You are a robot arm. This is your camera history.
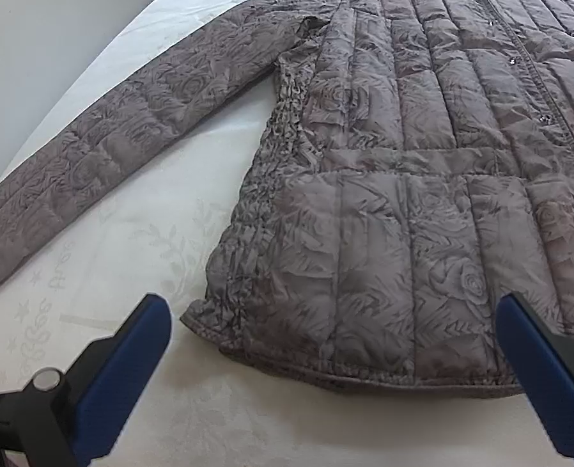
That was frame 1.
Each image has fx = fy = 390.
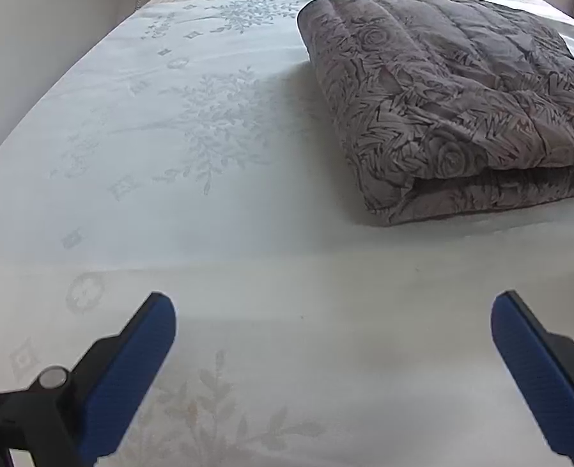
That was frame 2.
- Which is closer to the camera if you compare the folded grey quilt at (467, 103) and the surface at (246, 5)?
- Between the folded grey quilt at (467, 103) and the surface at (246, 5), the one more in the foreground is the folded grey quilt at (467, 103).
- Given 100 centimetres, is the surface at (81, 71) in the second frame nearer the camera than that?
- Yes.
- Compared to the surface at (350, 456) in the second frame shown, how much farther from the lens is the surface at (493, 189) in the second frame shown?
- From the camera, the surface at (493, 189) in the second frame shown is more distant than the surface at (350, 456) in the second frame shown by 7.5 centimetres.
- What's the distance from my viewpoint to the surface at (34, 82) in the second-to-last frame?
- The camera is separated from the surface at (34, 82) in the second-to-last frame by 88.7 centimetres.
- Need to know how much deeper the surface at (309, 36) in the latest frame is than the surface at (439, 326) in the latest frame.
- How much farther the surface at (309, 36) in the latest frame is than the surface at (439, 326) in the latest frame from the camera: 14.2 centimetres.
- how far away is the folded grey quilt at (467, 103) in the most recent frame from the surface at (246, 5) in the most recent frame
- The distance of the surface at (246, 5) in the most recent frame from the folded grey quilt at (467, 103) in the most recent frame is about 56.3 centimetres.
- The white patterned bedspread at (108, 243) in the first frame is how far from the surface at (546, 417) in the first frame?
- The distance from the surface at (546, 417) in the first frame to the white patterned bedspread at (108, 243) in the first frame is 26.2 centimetres.
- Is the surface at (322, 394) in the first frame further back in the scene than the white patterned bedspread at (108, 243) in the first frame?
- No.
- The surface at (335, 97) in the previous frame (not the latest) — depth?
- Measured from the camera, the surface at (335, 97) in the previous frame (not the latest) is 28.0 centimetres away.
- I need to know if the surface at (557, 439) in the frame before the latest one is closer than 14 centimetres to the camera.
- Yes.
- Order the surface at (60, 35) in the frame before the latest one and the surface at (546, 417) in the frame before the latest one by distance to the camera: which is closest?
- Of the surface at (60, 35) in the frame before the latest one and the surface at (546, 417) in the frame before the latest one, nearest the camera position is the surface at (546, 417) in the frame before the latest one.
